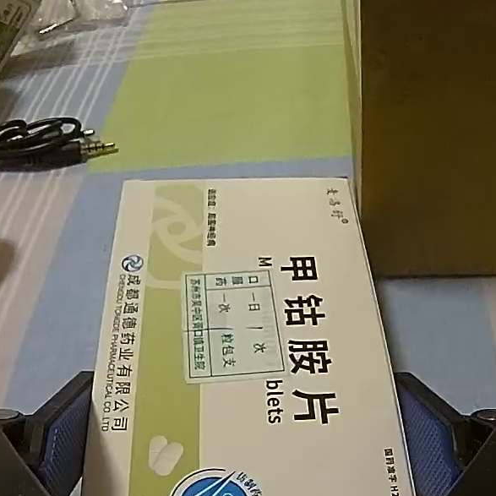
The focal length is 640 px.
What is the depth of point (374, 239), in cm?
18.7
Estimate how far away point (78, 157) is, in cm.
26.1
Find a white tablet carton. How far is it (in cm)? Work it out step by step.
Location: (249, 367)
Edge pixels: (94, 374), (392, 369)
Apparent span = sqrt((392 - 94)^2 + (374 - 369)^2) = 298 px
Real span ≈ 6.2 cm
Depth = focal length * real span / apparent span = 640 * 6.2 / 298 = 13.3 cm
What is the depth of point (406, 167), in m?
0.167
